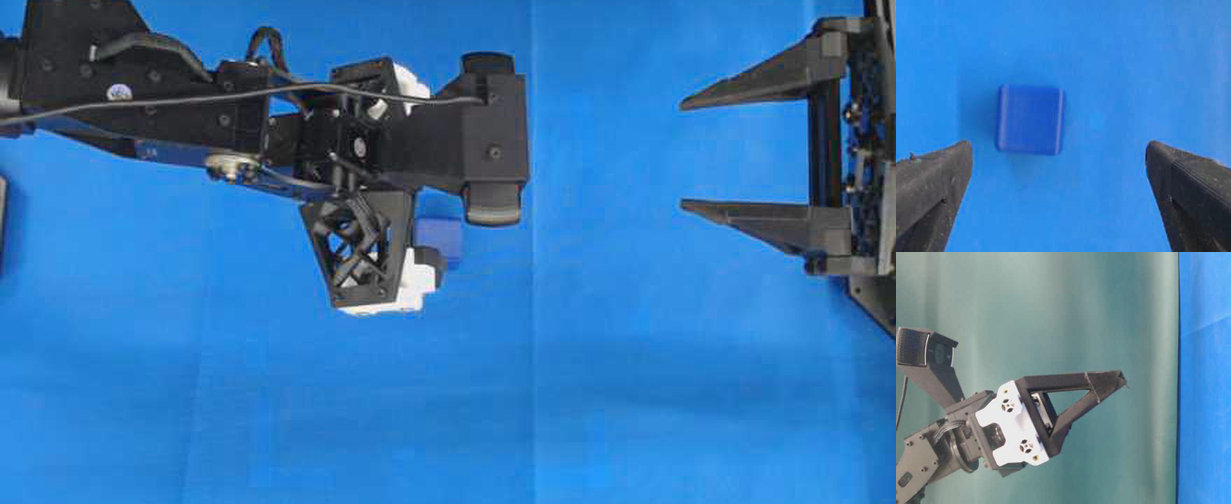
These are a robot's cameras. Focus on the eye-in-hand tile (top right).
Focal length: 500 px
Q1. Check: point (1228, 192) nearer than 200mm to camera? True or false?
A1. true

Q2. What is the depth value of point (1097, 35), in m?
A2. Roughly 0.342m from the viewpoint.

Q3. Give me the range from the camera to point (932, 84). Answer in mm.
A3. The camera is 337mm from point (932, 84).

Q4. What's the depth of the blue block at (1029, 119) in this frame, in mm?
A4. Roughly 298mm.

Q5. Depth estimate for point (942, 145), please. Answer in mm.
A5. About 339mm.

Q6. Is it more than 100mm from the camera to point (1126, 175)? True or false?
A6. true

